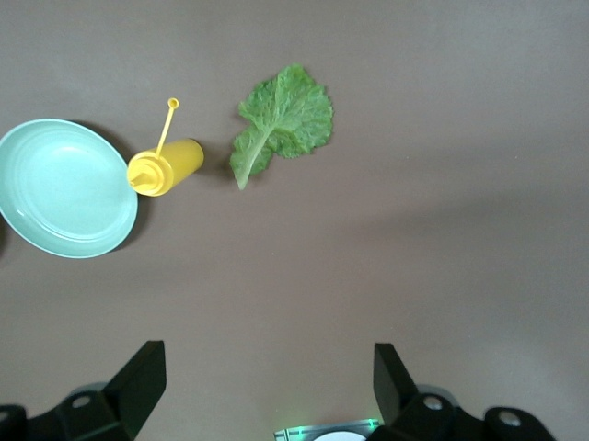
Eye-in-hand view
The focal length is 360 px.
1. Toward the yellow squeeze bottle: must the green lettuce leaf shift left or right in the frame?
left
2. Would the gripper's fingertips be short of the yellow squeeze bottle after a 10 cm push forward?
yes
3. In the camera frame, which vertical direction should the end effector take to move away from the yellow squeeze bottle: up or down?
down
